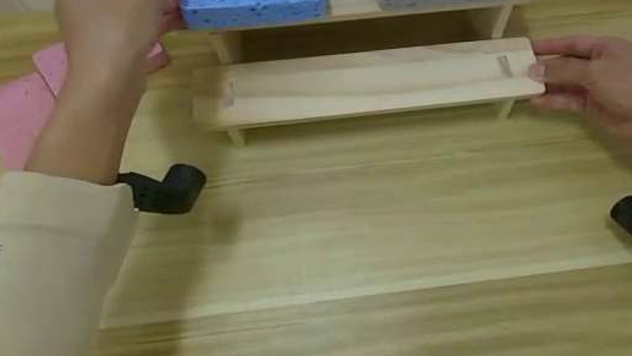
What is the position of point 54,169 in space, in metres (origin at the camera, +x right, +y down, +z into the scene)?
(-0.141, -0.006, 0.325)

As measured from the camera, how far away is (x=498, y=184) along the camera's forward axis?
490 mm

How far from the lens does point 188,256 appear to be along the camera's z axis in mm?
484

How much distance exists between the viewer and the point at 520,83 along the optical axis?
47.2cm

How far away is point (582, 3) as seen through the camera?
556 millimetres

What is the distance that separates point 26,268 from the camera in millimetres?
304

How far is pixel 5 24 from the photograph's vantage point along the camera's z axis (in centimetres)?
59.3

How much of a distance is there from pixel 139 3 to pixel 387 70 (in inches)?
8.57

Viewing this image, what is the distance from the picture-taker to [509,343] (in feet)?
1.447

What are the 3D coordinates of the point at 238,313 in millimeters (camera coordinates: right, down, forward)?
(-60, 118, 472)

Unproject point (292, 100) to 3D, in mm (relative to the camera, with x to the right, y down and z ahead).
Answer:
(-19, -73, 483)

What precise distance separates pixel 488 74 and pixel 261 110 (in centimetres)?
19.8

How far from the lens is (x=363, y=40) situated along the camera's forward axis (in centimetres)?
56.0

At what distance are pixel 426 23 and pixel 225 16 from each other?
0.232m

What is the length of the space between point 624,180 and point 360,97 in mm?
249

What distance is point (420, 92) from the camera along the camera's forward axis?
480 millimetres

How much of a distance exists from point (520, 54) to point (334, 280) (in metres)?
0.269

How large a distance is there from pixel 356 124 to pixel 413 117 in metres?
0.053
